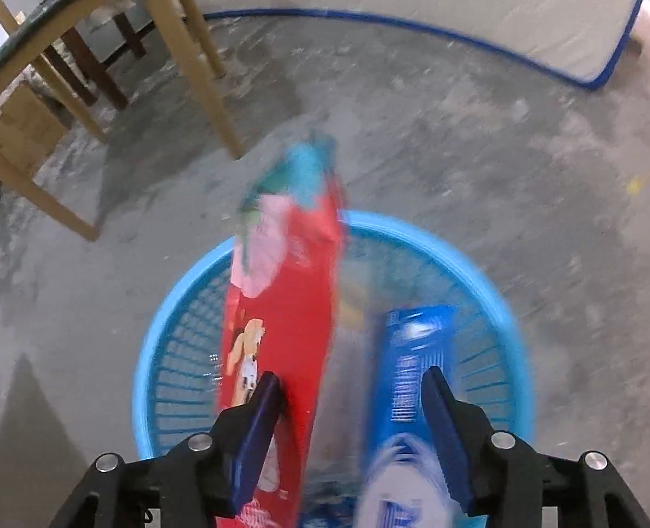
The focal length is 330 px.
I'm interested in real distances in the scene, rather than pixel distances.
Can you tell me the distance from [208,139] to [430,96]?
429 mm

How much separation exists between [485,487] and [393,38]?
0.863 m

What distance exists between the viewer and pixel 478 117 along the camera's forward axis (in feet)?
1.690

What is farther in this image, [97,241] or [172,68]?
[172,68]

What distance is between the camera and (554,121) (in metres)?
0.494

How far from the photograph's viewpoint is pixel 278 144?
553mm

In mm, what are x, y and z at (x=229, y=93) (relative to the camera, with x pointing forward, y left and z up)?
(656, 215, 382)

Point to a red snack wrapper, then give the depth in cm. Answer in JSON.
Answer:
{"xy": [282, 329], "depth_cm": 11.0}

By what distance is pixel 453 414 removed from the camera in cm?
8.1

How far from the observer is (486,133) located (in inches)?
19.56

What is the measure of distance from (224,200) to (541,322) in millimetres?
501

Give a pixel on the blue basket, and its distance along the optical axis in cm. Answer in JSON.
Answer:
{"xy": [174, 351], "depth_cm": 21.0}

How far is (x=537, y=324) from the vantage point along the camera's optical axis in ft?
1.177

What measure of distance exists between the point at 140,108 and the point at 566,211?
0.980m

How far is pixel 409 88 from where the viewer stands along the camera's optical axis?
0.569 metres

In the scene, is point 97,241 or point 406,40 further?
point 406,40

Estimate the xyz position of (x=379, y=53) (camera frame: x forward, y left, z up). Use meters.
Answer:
(0.637, -0.111, 0.476)

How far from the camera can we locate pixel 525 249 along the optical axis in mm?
402

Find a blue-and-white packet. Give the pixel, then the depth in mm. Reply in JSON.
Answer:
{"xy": [406, 427], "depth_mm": 152}

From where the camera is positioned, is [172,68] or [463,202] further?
[172,68]
